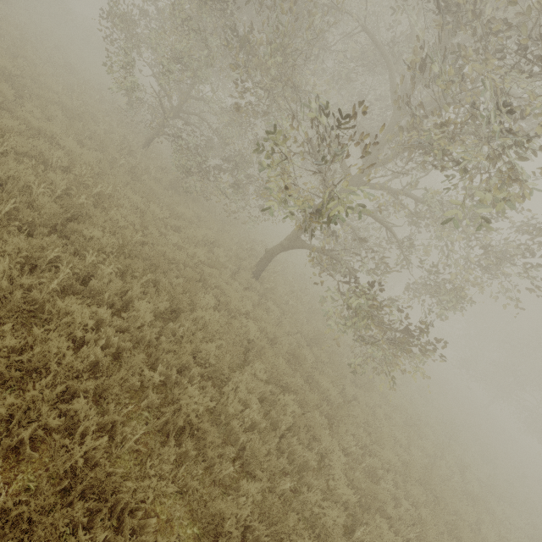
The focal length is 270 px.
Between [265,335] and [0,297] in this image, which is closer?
[0,297]

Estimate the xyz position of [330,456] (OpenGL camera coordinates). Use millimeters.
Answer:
(1301, -4051, -5906)

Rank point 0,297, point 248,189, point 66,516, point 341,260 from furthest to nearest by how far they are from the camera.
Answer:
point 248,189
point 341,260
point 0,297
point 66,516

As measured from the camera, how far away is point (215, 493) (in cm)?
371

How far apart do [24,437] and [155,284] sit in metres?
4.09

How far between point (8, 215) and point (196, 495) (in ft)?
18.9

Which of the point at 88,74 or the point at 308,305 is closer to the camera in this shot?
the point at 308,305

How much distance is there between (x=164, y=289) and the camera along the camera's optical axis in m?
6.03

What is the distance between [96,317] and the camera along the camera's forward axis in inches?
179

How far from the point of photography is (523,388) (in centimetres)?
2123

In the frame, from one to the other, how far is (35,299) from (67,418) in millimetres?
1918

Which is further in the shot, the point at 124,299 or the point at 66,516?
the point at 124,299

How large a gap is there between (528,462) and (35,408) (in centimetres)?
3414

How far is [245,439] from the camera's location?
15.6ft

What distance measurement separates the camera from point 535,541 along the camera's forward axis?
1047cm

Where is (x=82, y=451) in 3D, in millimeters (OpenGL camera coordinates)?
(-1953, -1874, -2809)

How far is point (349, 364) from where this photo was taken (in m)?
8.57

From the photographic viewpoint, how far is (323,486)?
5.09 meters

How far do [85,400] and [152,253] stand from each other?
168 inches

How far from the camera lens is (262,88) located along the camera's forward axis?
760 centimetres

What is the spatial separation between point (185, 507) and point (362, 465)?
4616mm

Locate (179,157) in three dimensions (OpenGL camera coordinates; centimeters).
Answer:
(-366, 458, -1090)

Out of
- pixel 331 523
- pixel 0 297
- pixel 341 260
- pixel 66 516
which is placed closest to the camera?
pixel 66 516
